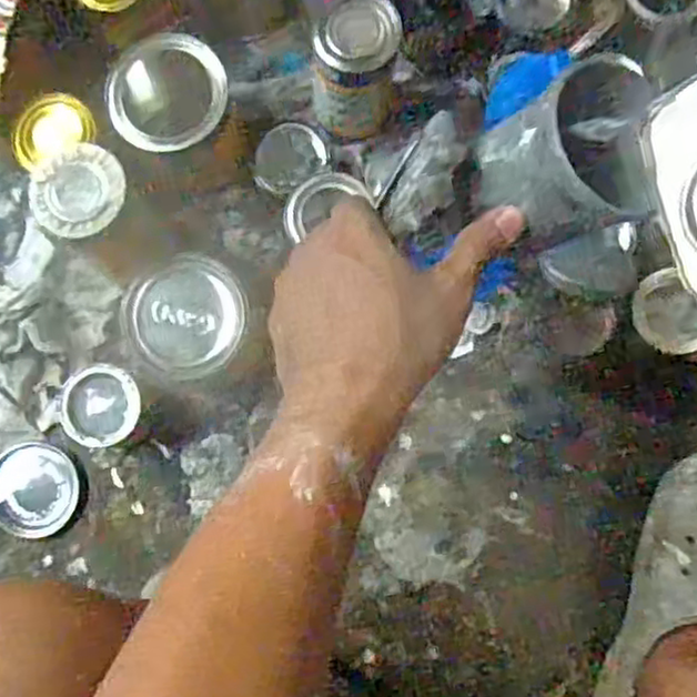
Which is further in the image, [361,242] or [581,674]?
[581,674]

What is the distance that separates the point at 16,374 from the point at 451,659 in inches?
19.23

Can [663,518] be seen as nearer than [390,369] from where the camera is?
No

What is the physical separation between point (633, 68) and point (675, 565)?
430 mm

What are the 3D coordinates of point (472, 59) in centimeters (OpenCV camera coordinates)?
(11.6, -27.4, 77.5)

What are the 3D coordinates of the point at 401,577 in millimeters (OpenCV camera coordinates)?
(49, 217, 752)

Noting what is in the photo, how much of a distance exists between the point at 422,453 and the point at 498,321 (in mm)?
143

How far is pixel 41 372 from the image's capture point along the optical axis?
2.464 ft

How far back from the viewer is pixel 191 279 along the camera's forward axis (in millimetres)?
649

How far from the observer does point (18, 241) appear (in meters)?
0.779

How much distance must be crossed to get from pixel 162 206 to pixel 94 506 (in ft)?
0.975

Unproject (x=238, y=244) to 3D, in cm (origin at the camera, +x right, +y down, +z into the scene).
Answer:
(-11.0, -10.3, 78.6)

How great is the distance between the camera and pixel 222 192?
0.769m

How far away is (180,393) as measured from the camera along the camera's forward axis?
2.536ft

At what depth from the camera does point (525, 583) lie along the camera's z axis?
2.437 ft

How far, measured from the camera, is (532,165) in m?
0.410

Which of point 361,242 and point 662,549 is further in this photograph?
point 662,549

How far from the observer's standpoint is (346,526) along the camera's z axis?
1.049 ft

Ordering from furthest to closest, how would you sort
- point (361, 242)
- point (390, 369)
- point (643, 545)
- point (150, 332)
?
1. point (643, 545)
2. point (150, 332)
3. point (361, 242)
4. point (390, 369)

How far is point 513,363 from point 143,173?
0.386 meters

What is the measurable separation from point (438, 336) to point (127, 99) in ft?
1.427

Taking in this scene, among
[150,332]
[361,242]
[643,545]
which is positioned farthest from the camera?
[643,545]

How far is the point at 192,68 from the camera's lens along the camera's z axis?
68.0 centimetres
